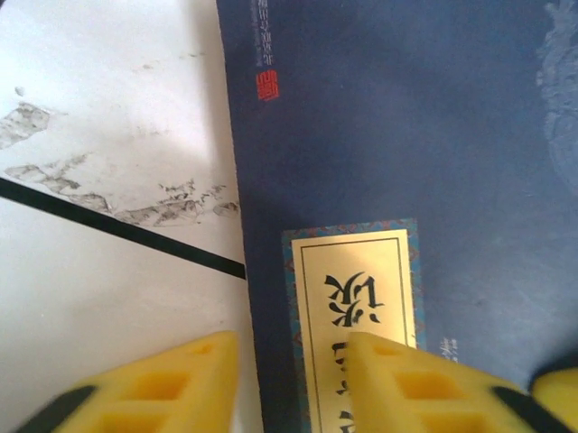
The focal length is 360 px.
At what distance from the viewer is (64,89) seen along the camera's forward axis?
8.3cm

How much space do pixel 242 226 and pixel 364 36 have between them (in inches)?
2.29

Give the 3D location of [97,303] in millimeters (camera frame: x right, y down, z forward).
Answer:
(-44, 19, 81)

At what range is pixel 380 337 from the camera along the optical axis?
0.281ft

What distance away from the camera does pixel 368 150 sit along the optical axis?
3.66 inches

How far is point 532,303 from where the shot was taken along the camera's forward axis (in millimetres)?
95

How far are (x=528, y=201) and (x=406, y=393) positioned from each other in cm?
6.0

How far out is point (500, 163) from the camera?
0.093m

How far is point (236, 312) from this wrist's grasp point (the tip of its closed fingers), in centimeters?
1.8

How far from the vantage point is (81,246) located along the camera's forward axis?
0.081 metres

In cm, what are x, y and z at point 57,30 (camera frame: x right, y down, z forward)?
(-5.4, -4.5, 8.4)

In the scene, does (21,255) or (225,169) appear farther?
(225,169)

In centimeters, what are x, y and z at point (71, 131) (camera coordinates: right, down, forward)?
(-5.0, -2.0, 8.3)

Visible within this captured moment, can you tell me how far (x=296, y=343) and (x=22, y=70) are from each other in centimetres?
9.1

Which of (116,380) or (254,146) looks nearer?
(116,380)

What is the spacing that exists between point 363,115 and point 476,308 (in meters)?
0.059

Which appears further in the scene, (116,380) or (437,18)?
(437,18)

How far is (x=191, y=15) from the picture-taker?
10.2cm

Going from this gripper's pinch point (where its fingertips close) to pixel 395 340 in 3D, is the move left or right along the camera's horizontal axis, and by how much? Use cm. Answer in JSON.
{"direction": "right", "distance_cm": 2.7}

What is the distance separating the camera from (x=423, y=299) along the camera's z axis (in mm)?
94

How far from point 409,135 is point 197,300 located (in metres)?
0.070

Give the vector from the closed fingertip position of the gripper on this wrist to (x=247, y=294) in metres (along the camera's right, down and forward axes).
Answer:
(-0.013, -0.013, 0.006)

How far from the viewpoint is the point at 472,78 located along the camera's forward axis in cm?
9.1
